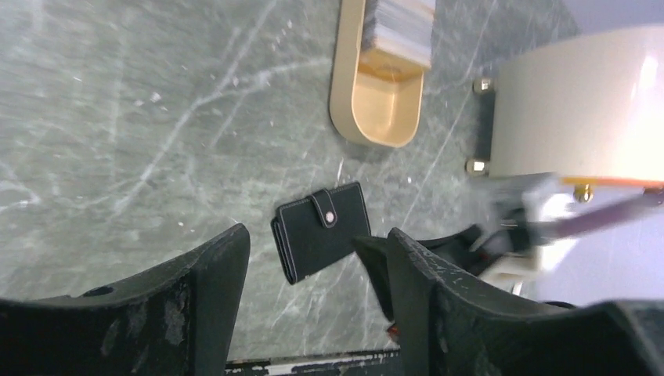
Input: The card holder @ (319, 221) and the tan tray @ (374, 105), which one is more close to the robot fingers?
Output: the card holder
